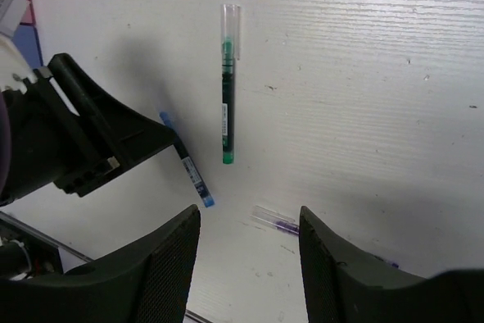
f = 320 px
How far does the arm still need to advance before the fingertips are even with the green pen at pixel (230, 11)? 8in
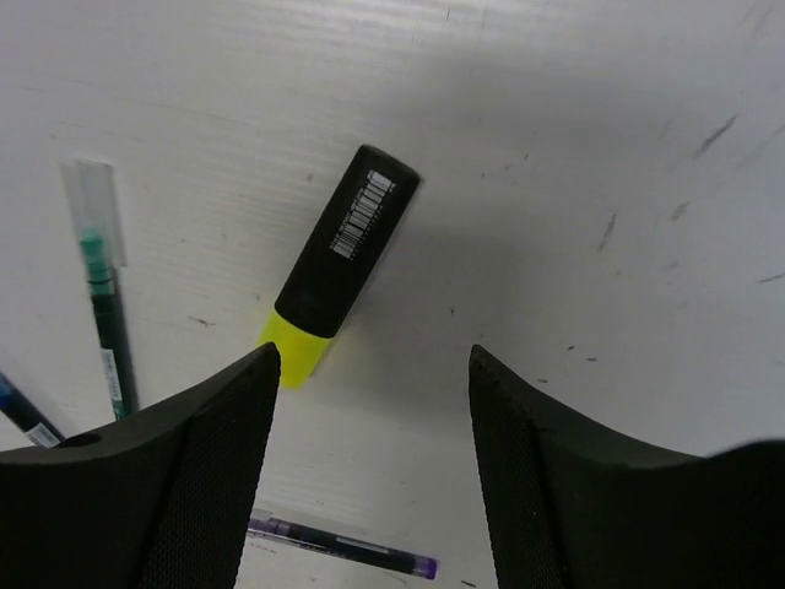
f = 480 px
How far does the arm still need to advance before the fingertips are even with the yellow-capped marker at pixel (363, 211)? 2in
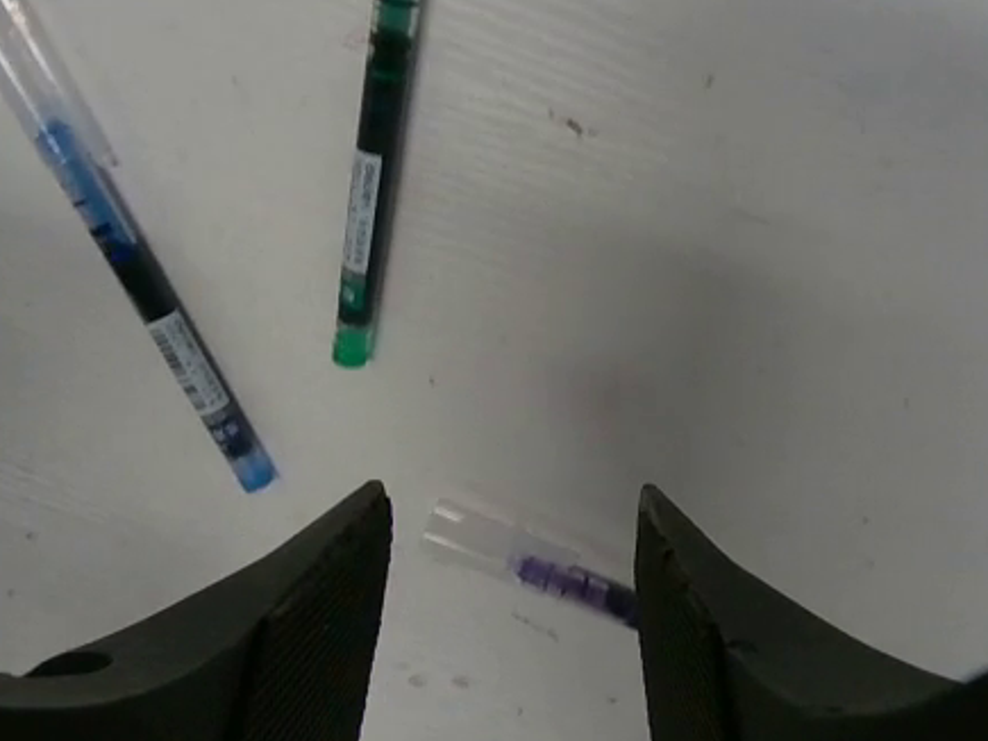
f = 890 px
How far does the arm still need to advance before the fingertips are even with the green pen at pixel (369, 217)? 3in
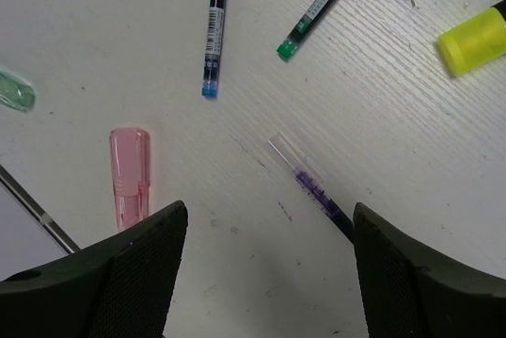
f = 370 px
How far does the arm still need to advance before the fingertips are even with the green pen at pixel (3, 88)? 6in
